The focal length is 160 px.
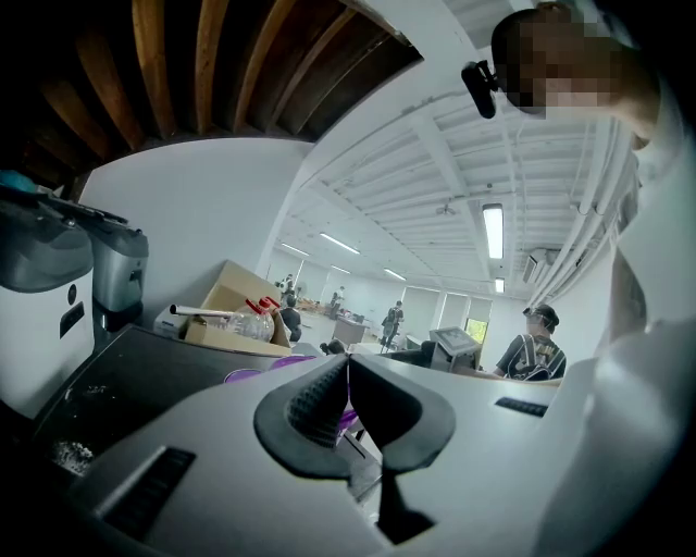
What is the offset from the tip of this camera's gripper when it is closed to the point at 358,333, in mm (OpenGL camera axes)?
(326, -1520, -4150)

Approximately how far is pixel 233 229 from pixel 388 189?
1.876 meters

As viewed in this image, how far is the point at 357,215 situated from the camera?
2.755 meters

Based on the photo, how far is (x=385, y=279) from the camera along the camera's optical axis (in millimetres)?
4811

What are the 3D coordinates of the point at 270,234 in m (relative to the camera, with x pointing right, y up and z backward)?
(-0.689, 0.369, -1.407)

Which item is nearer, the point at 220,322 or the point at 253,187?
the point at 220,322

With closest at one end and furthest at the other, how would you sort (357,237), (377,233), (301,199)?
(301,199) < (377,233) < (357,237)

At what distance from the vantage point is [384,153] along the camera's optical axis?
145.5cm

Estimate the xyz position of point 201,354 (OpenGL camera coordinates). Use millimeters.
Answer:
(-436, -241, -376)

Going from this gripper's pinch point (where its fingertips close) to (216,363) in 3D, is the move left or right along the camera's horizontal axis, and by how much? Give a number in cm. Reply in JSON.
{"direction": "left", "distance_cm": 38.4}

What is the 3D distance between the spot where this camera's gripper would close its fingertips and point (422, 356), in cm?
16.6

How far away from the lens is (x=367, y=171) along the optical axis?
1.791m

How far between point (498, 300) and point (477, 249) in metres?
2.156

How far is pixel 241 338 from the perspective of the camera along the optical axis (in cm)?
65.5

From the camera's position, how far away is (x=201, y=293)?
1.063 meters

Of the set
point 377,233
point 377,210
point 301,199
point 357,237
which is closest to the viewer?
point 377,210

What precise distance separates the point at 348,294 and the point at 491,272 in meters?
3.862

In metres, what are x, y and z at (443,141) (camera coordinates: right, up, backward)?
(0.803, 1.098, -1.024)

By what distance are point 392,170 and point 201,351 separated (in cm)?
214.8

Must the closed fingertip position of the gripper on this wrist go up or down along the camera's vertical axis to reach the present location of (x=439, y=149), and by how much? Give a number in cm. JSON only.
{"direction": "up", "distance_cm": 104.5}

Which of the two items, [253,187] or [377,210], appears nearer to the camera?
[253,187]

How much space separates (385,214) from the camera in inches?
104.92

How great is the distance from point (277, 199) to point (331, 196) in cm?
116.3

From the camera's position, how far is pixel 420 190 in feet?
6.022

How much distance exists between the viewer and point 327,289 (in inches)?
200.15

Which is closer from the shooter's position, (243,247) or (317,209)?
(243,247)

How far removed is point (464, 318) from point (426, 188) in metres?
3.487
